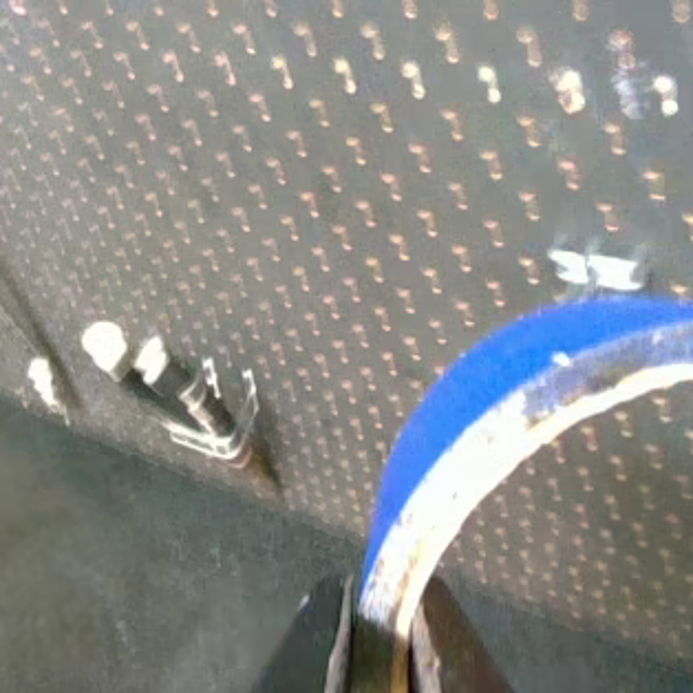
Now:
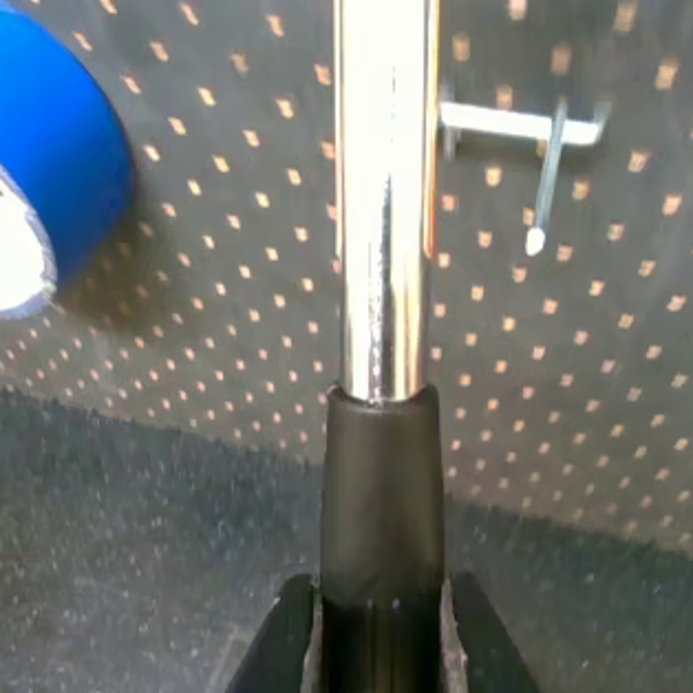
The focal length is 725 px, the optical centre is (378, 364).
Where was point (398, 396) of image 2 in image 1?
moved
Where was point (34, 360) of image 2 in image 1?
hidden
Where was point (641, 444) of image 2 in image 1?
out of view
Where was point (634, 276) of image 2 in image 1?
out of view
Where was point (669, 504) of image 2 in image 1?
out of view
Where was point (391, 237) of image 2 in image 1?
moved
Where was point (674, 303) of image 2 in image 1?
out of view
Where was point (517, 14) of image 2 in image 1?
out of view
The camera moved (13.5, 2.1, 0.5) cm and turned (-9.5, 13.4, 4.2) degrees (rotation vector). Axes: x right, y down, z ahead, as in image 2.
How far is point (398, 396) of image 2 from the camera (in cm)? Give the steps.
Match in image 1: it moved, so can't triangulate
Depth by eye ≈ 8.1 cm
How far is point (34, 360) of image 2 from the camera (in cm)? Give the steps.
Match in image 1: hidden, so can't triangulate
Depth by eye ≈ 39.5 cm
